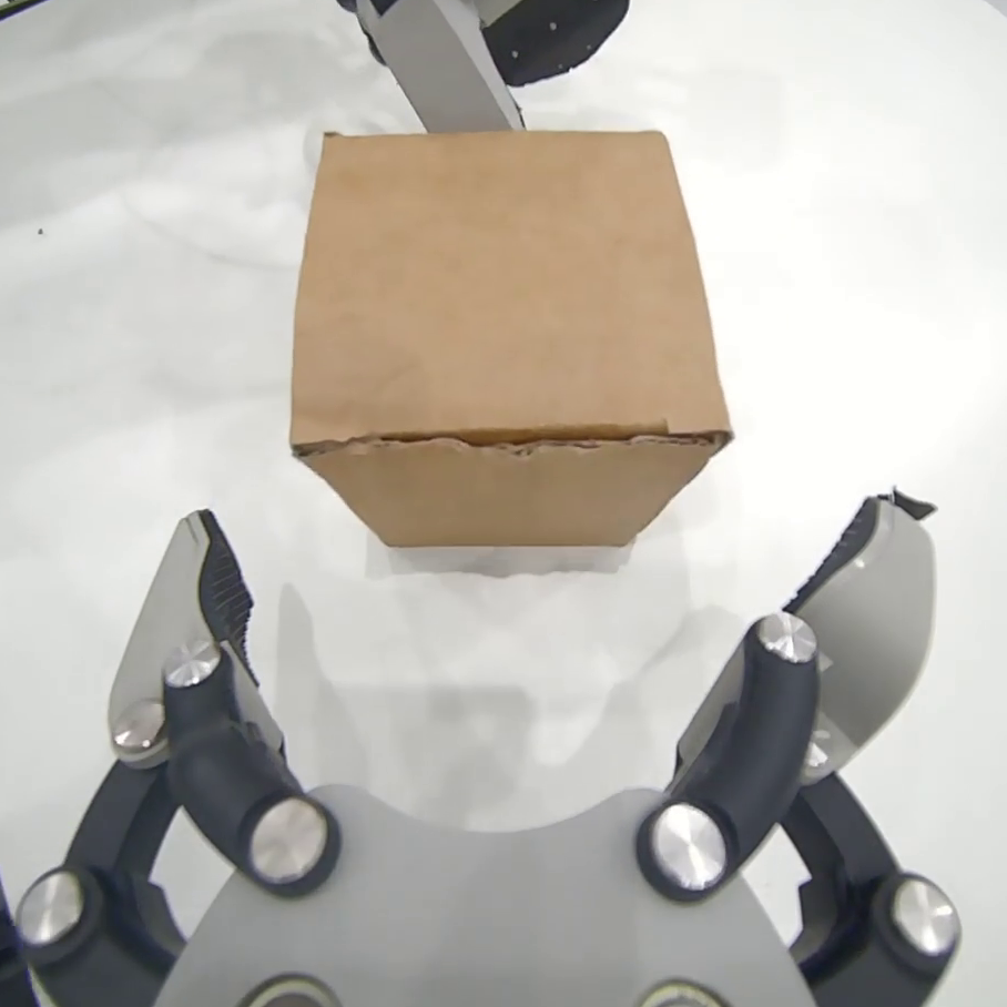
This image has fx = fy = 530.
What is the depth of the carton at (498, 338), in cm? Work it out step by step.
Actual size ≈ 8.0 cm
Edge pixels: (293, 339), (713, 337)
Apparent size = sqrt((713 - 293)^2 + (339 - 337)^2) = 420 px
Distance = focal length * actual size / apparent size = 530 * 8.0 / 420 = 10.1 cm
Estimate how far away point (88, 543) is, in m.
0.180
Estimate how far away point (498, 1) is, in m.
0.188
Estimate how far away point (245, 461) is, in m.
0.188
